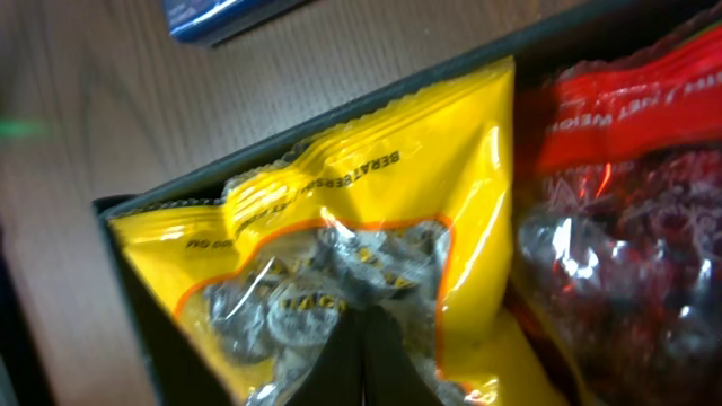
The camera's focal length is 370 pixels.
The depth of pixel <428, 210> is 8.0 cm.
Measured from the camera, the farther of pixel <350, 156> and pixel <35, 220> is pixel <35, 220>.
The distance between the lens and pixel <309, 74> is 15.8 cm.
Seen from the camera, pixel <240, 111> lies at a depth of 17.5 cm.
The additional distance from the camera to pixel <237, 123>, beyond pixel <352, 169>, is 9.7 cm.
